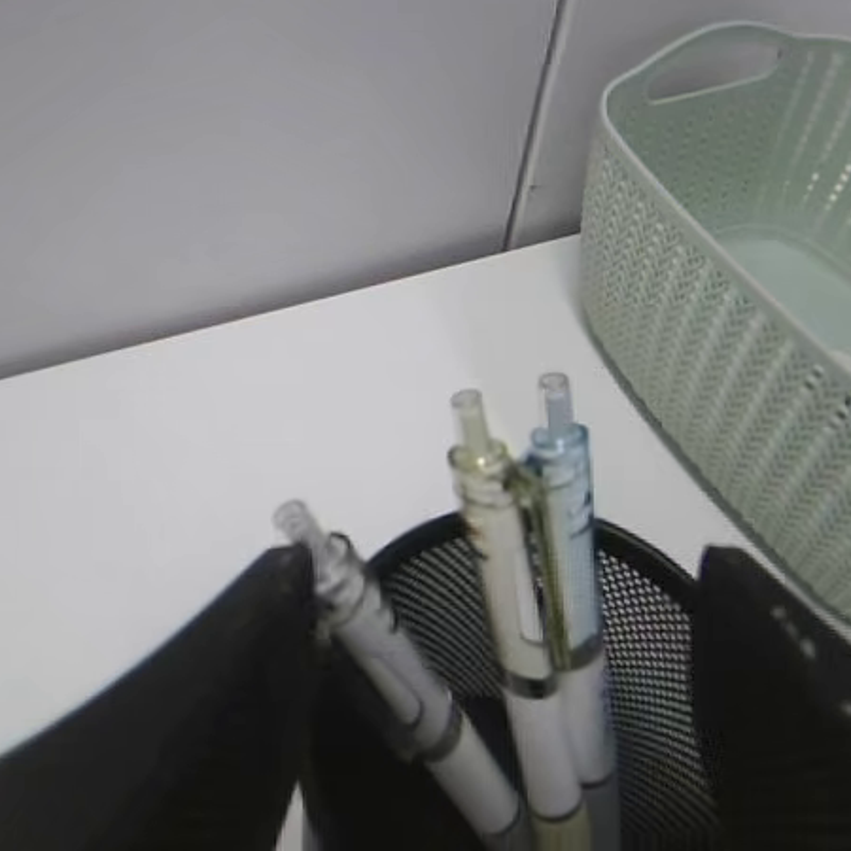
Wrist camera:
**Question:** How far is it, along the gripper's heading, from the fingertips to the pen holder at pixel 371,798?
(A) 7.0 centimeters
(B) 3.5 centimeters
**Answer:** (B) 3.5 centimeters

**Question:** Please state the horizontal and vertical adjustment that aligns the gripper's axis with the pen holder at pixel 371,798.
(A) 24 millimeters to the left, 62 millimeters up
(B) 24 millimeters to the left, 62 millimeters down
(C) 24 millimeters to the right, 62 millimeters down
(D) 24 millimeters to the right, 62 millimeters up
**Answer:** (B) 24 millimeters to the left, 62 millimeters down

